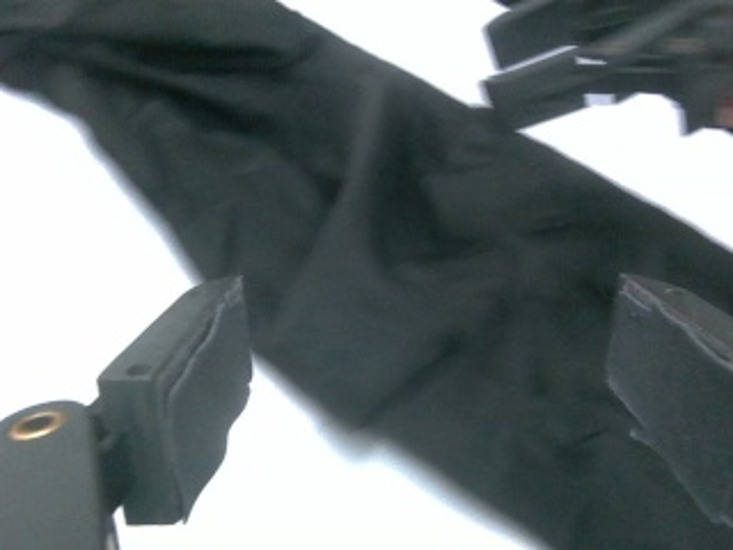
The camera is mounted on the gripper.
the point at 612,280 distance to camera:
0.246 m.
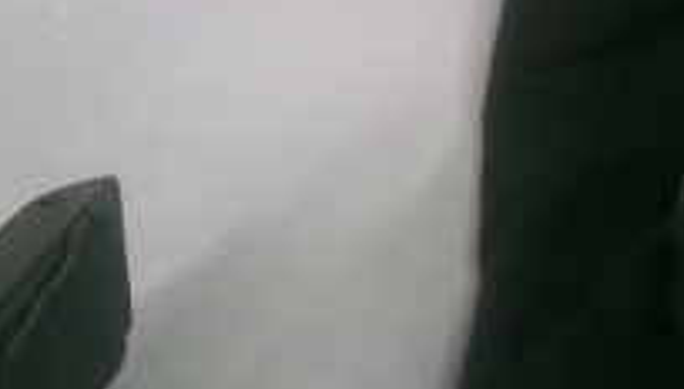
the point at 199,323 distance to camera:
0.130 m.
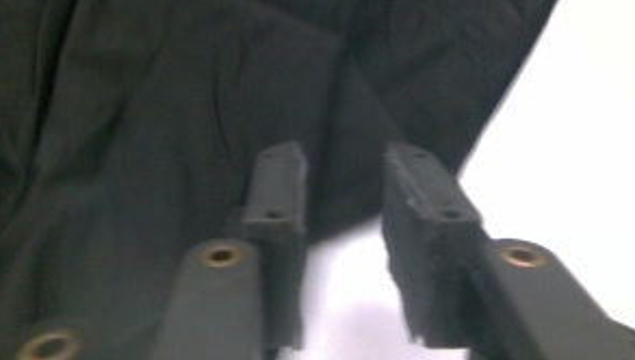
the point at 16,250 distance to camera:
0.140 m.
